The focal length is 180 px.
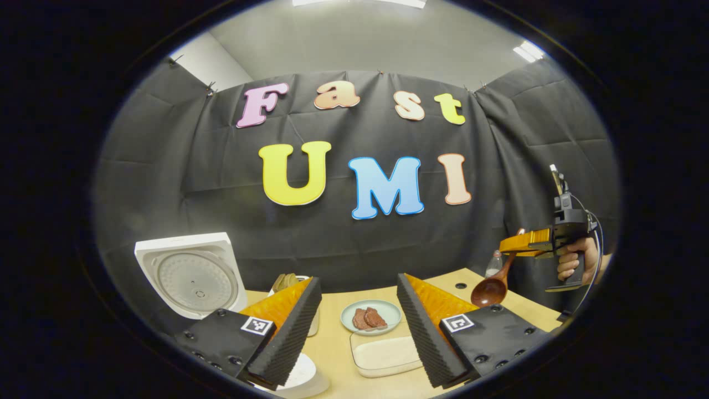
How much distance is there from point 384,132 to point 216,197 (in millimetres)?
957

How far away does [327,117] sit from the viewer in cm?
82.7

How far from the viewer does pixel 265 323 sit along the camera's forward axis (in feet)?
0.200

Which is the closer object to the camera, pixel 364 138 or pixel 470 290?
pixel 470 290

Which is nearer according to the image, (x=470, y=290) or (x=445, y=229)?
(x=470, y=290)

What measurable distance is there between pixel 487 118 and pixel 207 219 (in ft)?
5.778

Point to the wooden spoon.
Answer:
(493, 288)

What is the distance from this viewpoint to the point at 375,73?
85.2 centimetres

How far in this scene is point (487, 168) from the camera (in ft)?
2.588

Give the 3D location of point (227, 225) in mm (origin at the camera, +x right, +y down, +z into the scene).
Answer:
(-648, 130, 722)

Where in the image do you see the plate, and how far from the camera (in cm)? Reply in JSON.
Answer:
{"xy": [369, 317], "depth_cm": 49.4}

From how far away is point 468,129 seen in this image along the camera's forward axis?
32.20 inches

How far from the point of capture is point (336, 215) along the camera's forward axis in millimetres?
810

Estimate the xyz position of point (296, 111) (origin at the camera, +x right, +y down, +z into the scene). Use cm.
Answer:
(-32.3, -57.0, 81.0)

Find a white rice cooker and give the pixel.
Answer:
(191, 275)

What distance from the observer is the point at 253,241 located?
742mm

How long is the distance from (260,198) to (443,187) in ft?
3.000

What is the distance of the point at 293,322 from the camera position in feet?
0.238

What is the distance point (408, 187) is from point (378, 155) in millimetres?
228

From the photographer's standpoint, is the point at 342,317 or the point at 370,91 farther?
the point at 370,91
